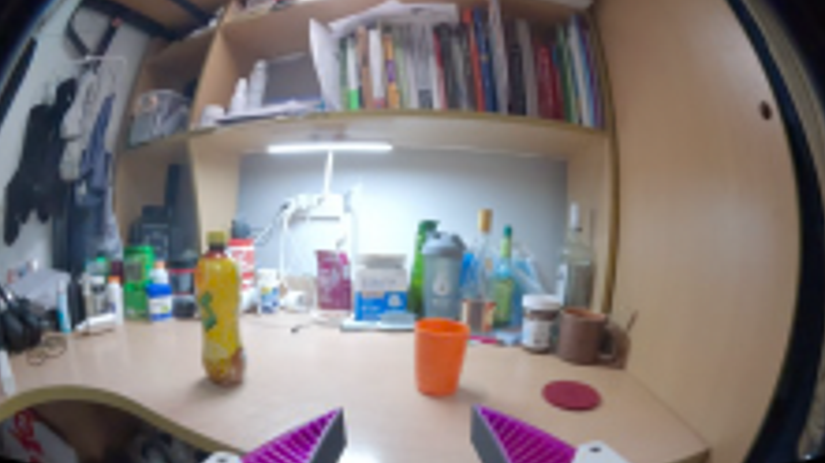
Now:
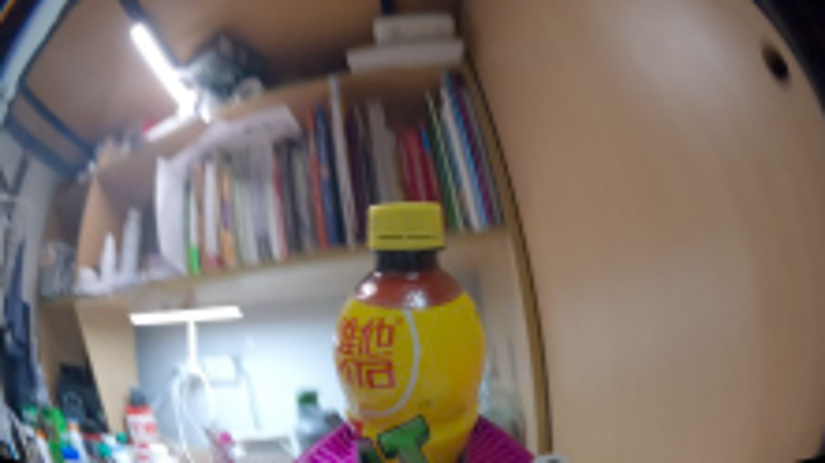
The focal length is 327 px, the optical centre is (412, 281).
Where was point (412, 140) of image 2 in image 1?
[545, 53]
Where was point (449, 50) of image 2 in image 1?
[580, 2]
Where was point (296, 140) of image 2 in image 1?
[454, 28]
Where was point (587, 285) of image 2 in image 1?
[657, 176]
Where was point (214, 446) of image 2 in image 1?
[324, 268]
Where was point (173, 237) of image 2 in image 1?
[330, 81]
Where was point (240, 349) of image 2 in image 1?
[351, 190]
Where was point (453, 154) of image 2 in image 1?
[576, 73]
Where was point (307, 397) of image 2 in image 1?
[429, 225]
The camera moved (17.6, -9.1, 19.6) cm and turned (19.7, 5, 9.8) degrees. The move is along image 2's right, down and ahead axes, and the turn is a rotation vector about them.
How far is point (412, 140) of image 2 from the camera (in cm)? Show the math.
Same point in image 1: (545, 53)
Lens distortion: too large to triangulate
Depth ~ 54.9 cm
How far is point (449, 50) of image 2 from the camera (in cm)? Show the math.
Same point in image 1: (580, 2)
Lens distortion: too large to triangulate
Depth ~ 48.9 cm
